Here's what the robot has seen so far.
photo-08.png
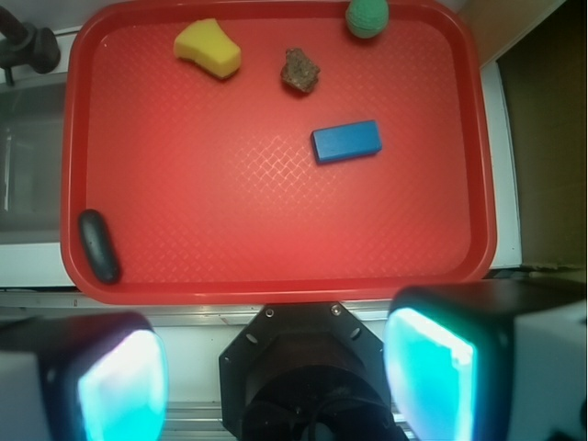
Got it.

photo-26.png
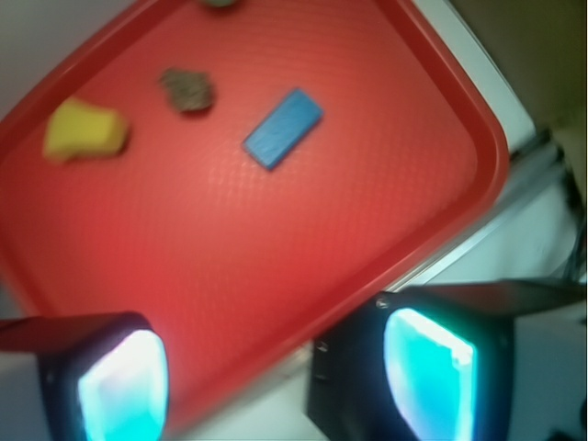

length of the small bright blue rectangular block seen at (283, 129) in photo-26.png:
6.3 cm
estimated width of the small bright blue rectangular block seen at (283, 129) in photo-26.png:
3.0 cm
